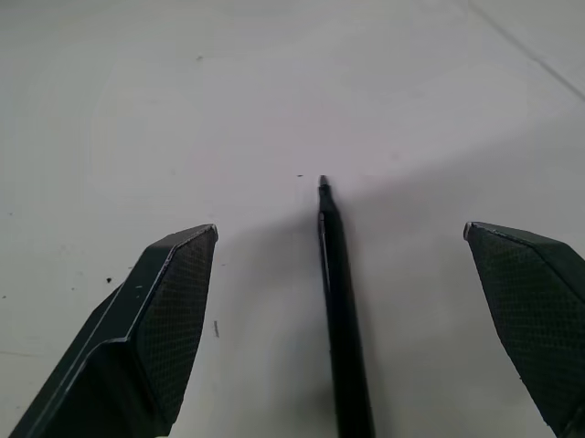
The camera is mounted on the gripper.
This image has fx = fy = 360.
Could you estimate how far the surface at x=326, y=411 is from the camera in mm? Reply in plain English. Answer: Close to 97 mm.
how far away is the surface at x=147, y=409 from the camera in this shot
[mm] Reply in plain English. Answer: I'd estimate 65 mm.
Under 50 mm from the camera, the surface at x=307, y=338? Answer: No
